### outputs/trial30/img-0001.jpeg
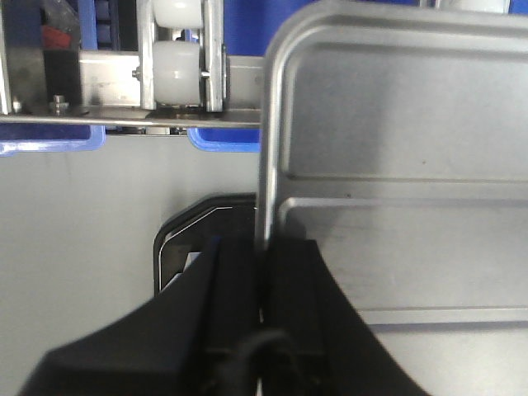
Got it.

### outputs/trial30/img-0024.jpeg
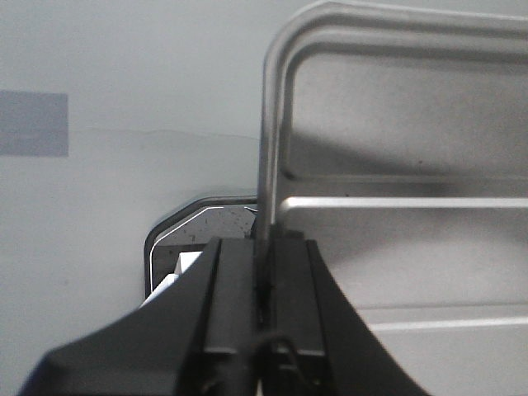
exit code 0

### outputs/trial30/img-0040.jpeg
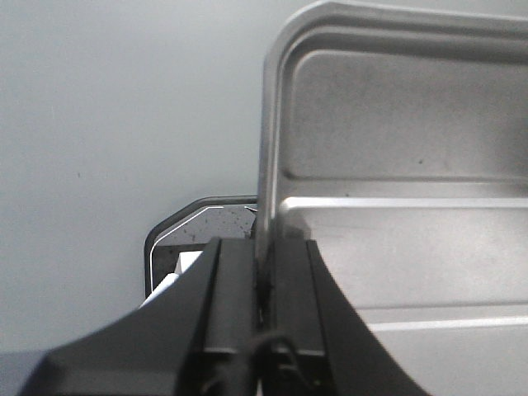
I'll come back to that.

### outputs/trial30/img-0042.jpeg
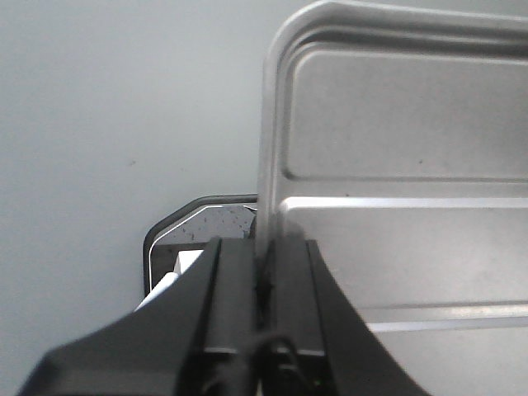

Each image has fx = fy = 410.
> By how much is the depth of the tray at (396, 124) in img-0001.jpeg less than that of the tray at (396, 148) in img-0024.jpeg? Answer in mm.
25 mm
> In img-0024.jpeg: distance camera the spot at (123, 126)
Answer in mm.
about 877 mm
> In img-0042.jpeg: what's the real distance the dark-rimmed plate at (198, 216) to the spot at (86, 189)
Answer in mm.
about 254 mm
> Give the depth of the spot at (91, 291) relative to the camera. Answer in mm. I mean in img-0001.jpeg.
about 969 mm
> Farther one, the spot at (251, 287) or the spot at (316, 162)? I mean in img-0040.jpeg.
the spot at (316, 162)
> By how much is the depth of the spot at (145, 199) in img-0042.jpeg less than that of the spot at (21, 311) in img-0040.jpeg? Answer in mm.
168 mm
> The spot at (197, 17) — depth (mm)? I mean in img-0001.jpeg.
about 199 mm
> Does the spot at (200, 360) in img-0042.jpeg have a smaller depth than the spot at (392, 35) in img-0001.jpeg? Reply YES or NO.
YES
